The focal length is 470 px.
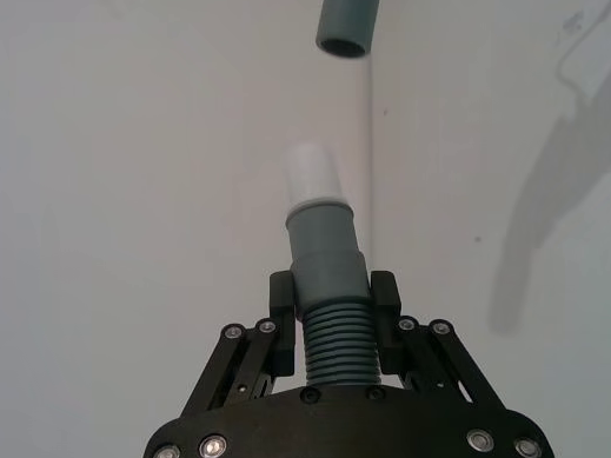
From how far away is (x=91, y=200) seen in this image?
1.447 ft

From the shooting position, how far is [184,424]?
0.322 feet

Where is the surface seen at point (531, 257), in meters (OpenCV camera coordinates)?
(0.136, 0.017, 0.275)

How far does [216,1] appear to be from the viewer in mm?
535

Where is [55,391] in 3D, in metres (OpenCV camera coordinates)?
(-0.203, 0.133, 0.379)

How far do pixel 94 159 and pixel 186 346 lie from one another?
0.659ft

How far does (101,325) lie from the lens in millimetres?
410

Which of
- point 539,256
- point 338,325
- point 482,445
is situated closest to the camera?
point 482,445

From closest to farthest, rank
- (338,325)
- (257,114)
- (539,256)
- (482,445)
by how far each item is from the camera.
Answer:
1. (482,445)
2. (338,325)
3. (539,256)
4. (257,114)

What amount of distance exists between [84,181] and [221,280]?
6.36 inches

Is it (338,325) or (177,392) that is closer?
(338,325)

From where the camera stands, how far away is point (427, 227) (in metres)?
0.362

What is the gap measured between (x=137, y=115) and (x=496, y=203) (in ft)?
1.172

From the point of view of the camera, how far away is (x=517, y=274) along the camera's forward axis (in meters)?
0.278

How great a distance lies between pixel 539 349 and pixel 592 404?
0.127ft

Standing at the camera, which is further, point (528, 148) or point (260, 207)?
point (260, 207)

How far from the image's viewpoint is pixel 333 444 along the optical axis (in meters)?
0.089

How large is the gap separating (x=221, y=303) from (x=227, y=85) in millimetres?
245

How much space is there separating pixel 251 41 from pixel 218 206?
0.680 feet

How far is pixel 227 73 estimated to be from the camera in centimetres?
53.1

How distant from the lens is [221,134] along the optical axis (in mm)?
515

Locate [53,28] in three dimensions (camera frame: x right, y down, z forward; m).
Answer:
(-0.242, -0.192, 0.447)

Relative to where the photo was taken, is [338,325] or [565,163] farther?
[565,163]
